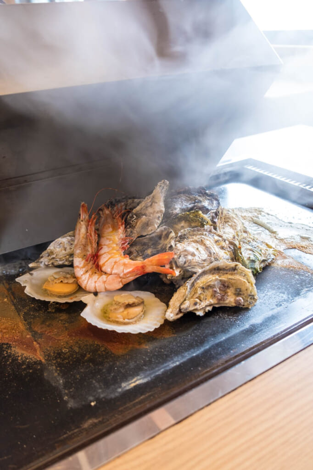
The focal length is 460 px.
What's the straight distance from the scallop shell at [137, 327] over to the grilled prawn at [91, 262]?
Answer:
12.2 centimetres.
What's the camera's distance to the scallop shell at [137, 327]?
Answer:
54.3 centimetres.
